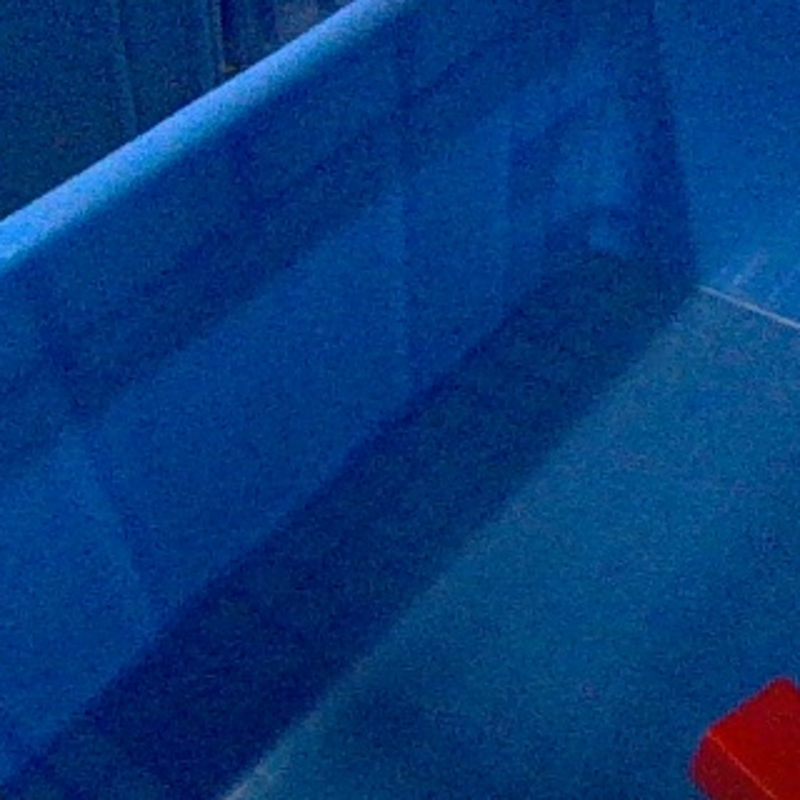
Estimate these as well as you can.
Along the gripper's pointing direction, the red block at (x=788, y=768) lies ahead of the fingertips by 13cm.
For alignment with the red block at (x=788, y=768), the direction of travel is right.
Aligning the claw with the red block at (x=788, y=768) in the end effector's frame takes 11cm to the right and 12cm down.
